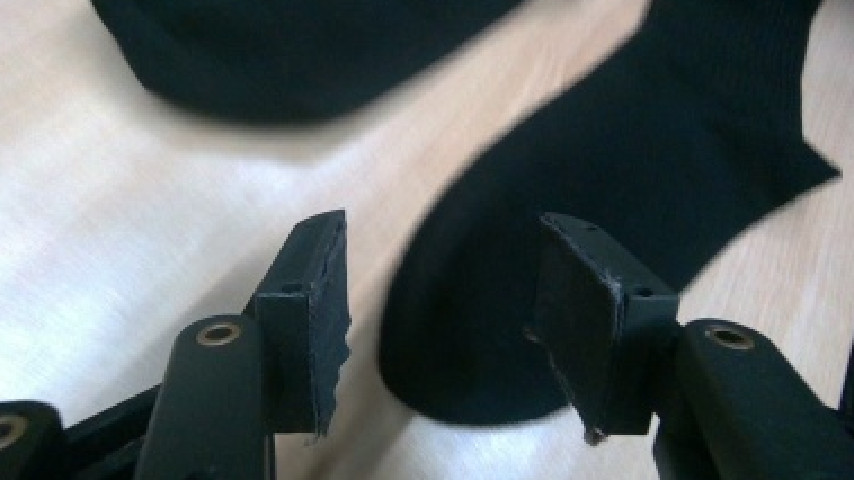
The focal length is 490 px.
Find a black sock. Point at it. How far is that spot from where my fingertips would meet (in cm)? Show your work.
Where the fingertips would meet: pixel (440, 269), depth ≈ 11.4 cm
Black sock: pixel (665, 154), depth ≈ 17.4 cm
Ahead = object depth - fingertip depth = 17.4 - 11.4 = 6.0 cm
Right of the fingertips ≈ 8.6 cm
Down from the fingertips ≈ -3.7 cm
Total distance = sqrt(ahead^2 + right^2 + down^2) = sqrt(6.0^2 + 8.6^2 + (-3.7)^2) = 11.1 cm
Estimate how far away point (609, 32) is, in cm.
19.6
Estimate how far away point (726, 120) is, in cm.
18.7
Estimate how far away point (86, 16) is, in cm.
14.1
